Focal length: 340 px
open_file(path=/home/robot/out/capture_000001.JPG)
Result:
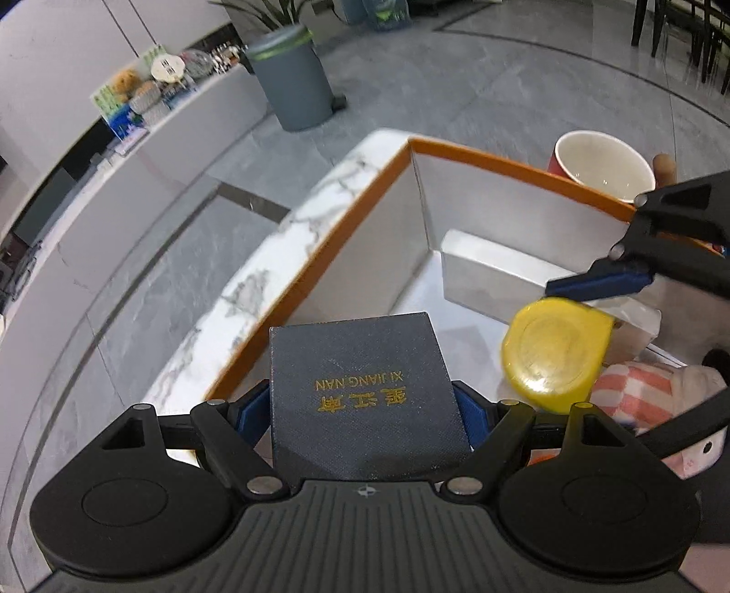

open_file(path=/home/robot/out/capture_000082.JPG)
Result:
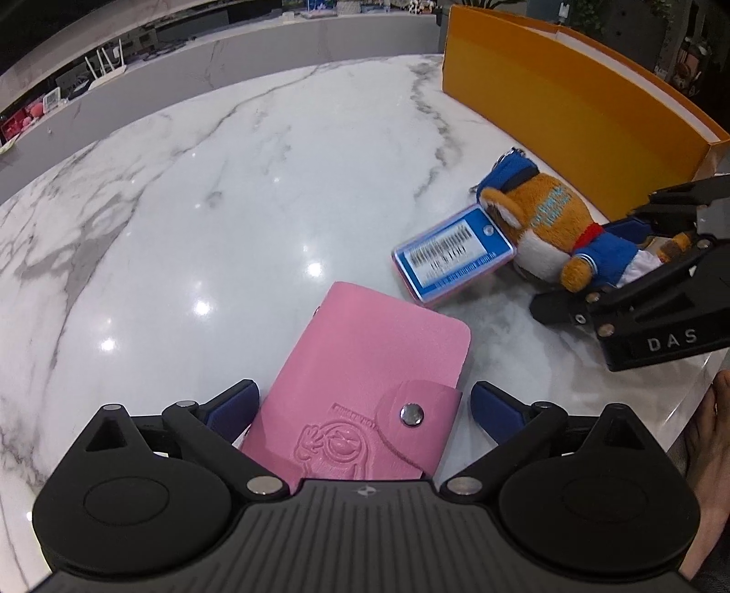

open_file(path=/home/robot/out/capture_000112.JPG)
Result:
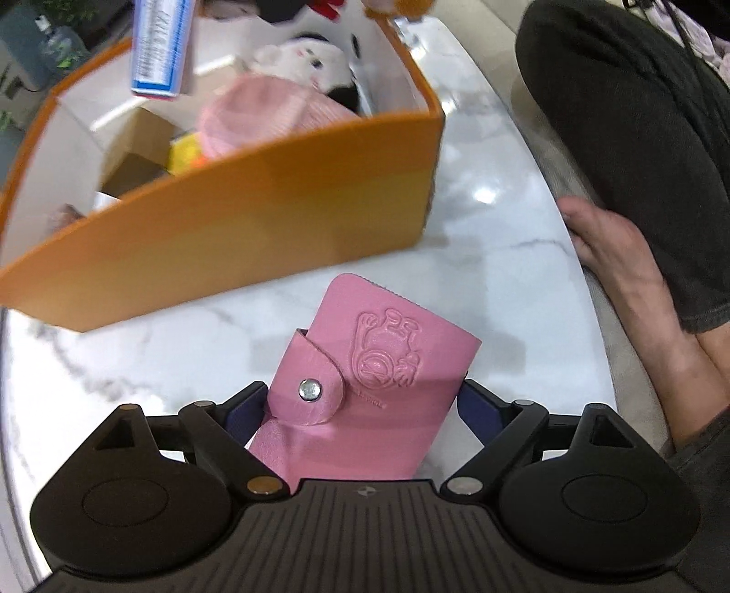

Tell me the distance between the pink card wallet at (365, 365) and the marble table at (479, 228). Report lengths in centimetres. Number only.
11.6
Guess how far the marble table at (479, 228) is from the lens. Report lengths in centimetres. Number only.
18.4
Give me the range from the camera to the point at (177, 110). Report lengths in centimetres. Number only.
22.2
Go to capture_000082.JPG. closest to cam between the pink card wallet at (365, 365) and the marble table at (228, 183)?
pink card wallet
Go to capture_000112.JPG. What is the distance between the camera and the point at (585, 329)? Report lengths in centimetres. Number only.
16.8
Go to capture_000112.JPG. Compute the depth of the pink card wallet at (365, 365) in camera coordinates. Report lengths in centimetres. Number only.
11.1
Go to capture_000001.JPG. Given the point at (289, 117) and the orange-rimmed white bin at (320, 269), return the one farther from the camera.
point at (289, 117)
